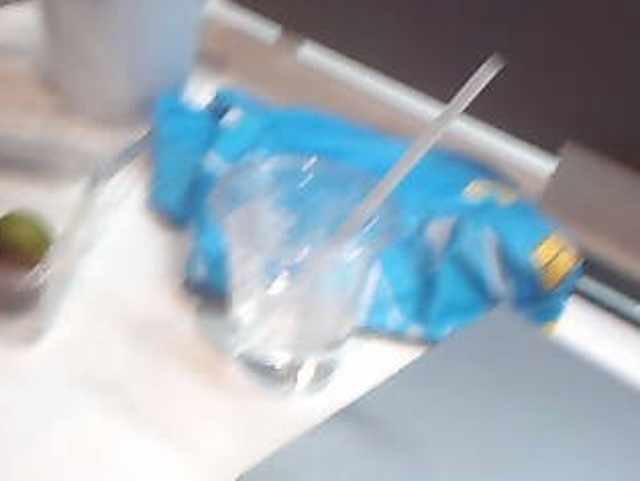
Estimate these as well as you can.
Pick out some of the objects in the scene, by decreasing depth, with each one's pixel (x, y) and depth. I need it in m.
- blue plastic bag: [467, 243]; 0.564 m
- clear plastic cup: [296, 296]; 0.443 m
- white straw: [490, 68]; 0.416 m

